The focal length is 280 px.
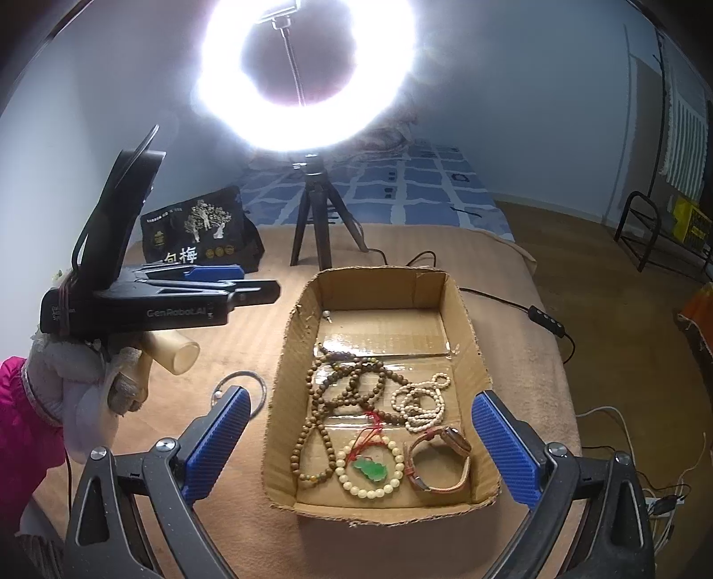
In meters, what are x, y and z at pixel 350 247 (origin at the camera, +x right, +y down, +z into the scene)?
(-0.015, -0.112, 0.486)

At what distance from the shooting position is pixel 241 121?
0.898 ft

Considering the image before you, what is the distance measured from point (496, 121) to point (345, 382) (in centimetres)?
160.1

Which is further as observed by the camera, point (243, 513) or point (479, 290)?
point (479, 290)

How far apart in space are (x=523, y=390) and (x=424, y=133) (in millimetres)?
1488

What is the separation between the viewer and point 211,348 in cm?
33.6

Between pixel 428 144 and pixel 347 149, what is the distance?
0.576 m

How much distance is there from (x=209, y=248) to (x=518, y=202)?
1.715 meters

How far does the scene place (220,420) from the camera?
85 millimetres

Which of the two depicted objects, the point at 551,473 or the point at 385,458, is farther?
the point at 385,458

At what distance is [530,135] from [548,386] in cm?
157.3

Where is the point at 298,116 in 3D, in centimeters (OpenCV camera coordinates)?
(-7.2, -23.3, 26.4)

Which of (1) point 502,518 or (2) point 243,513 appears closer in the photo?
(1) point 502,518

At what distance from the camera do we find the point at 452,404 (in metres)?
0.254

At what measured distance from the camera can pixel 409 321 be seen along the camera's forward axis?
33.7 cm

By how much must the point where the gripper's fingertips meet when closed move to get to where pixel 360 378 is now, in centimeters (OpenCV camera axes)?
(0.1, 3.7, 15.6)

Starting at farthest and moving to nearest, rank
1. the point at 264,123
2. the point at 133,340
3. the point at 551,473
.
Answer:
1. the point at 264,123
2. the point at 133,340
3. the point at 551,473

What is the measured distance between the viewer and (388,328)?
330mm

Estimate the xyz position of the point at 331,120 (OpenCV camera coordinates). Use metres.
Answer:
(-0.031, -0.216, 0.260)

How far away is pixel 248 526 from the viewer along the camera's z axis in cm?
17.6

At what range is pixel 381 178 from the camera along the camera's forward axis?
806 mm

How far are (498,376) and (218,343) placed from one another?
14.14 inches

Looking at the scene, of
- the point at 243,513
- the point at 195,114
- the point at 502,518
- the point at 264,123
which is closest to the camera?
the point at 502,518

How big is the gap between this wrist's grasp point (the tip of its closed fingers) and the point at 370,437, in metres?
0.130

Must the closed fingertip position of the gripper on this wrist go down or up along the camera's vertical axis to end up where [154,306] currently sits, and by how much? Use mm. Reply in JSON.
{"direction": "up", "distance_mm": 38}

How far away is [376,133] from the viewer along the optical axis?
0.900m

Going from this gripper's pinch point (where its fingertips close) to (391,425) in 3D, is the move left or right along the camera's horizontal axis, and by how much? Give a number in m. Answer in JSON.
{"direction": "right", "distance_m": 0.030}
